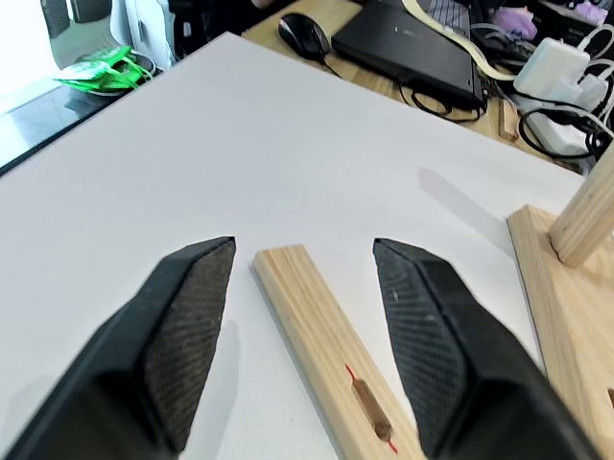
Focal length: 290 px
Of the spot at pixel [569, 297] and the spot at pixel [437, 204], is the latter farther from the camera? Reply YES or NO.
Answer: YES
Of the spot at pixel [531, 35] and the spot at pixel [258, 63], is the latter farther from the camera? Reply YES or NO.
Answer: NO
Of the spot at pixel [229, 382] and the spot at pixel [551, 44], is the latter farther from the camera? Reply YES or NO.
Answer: YES
